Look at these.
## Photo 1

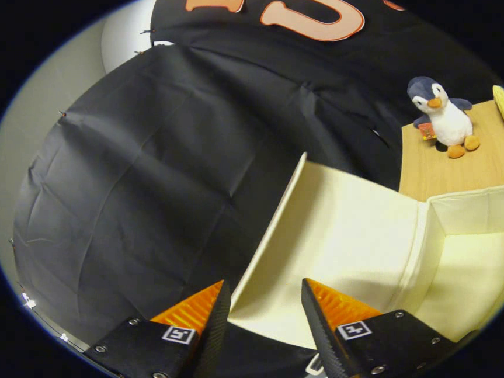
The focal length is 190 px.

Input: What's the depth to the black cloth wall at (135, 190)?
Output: 0.546 meters.
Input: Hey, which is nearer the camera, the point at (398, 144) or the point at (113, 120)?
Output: The point at (113, 120).
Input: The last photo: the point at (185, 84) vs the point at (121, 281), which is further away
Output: The point at (185, 84).
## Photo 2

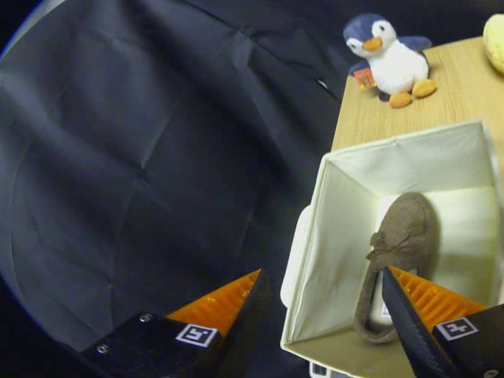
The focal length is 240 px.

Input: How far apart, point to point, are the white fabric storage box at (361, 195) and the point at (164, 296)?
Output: 0.647 meters.
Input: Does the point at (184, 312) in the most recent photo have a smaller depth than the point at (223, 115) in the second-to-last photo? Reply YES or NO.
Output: YES.
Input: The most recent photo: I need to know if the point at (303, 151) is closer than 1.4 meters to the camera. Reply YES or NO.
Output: YES.
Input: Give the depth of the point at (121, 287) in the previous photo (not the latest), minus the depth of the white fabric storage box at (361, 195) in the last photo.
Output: 0.142 meters.
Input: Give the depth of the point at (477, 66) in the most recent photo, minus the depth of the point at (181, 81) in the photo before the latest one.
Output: -0.419 meters.
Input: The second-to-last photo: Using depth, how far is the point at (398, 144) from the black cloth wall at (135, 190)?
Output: 1.074 meters.
